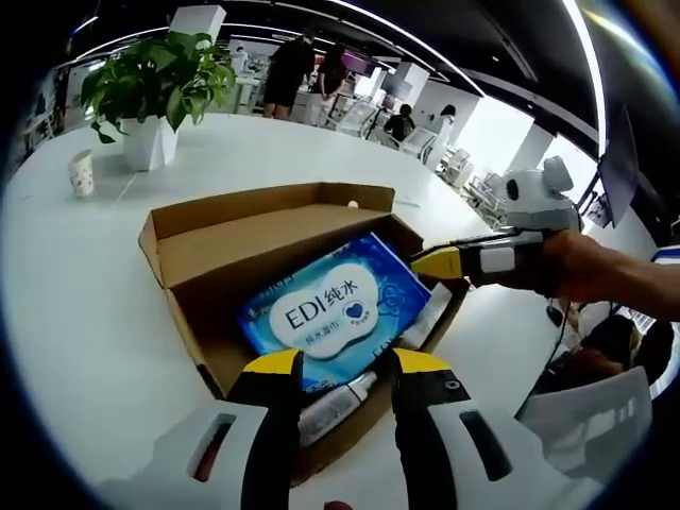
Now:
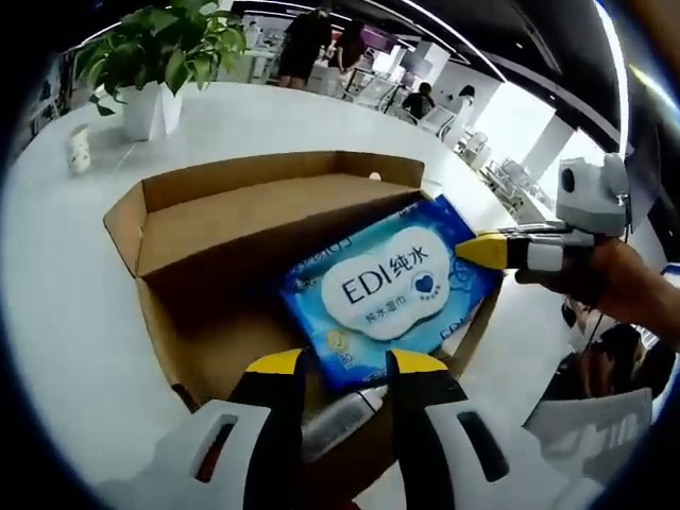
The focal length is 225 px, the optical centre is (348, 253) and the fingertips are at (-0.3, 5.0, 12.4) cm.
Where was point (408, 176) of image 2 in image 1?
[381, 202]
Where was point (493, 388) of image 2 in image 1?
[474, 387]
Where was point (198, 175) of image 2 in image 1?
[201, 207]
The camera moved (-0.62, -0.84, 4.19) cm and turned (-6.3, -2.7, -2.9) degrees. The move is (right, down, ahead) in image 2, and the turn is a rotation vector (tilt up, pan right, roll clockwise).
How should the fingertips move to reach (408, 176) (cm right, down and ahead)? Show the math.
Same point in image 1: (381, 202)
Lens distortion: small
With the camera's turn undone = (381, 202) rotated by (6.3, 2.7, 2.9) degrees = (396, 177)
Parallax in x = 396 - 408 = -12 px
Pixels from centre = 396 - 348 = 48 px
Depth = (focal length * move right - pixels from centre * move ahead) / parallax = (225 * (-0.62) - 48 * 4.19) / (-12) = (-139.5 - 201.12) / (-12) = -340.62 / (-12) = 28.4 cm
Right of the camera: about 8.1 cm
Down from the camera: about -10.3 cm
From the fingertips = (right, down, depth) - fingertips = (8.1, -10.3, 28.4) - (-0.3, 5.0, 12.4) = (8.4, -15.3, 16.0) cm
Would closing now pinch that exact spot? no
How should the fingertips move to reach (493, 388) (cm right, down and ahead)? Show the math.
Same point in image 1: (474, 387)
Lens distortion: too large to triangulate
Depth by eye: about 21.8 cm
Right of the camera: about 19.9 cm
Down from the camera: about 18.6 cm
From the fingertips = (right, down, depth) - fingertips = (19.9, 18.6, 21.8) - (-0.3, 5.0, 12.4) = (20.2, 13.6, 9.4) cm
Would closing now pinch that exact spot? no
